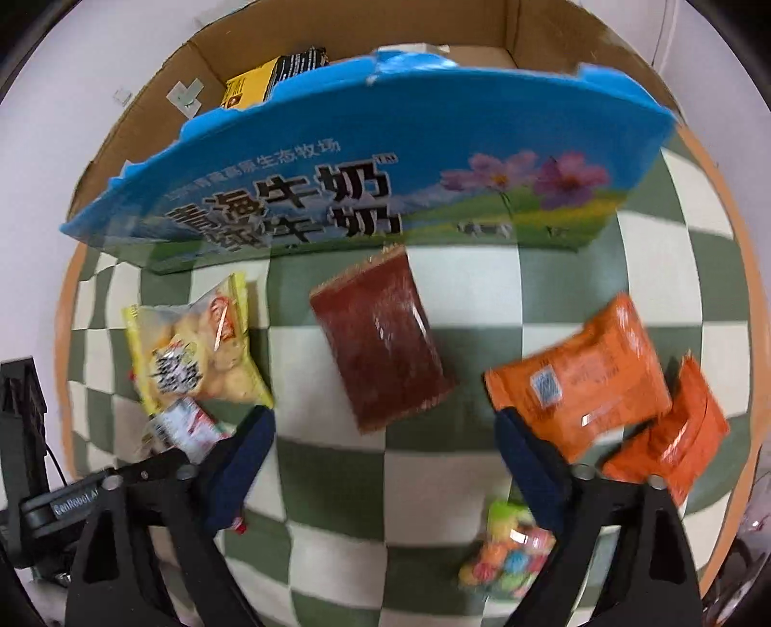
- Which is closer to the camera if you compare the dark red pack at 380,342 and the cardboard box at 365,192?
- the cardboard box
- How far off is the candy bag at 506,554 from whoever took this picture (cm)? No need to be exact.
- 13 cm
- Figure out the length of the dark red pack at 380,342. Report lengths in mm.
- 90 mm
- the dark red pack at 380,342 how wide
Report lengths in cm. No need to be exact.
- 6 cm
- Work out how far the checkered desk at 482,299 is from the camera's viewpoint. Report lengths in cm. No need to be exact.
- 16 cm
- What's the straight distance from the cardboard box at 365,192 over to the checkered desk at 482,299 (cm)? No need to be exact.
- 9 cm
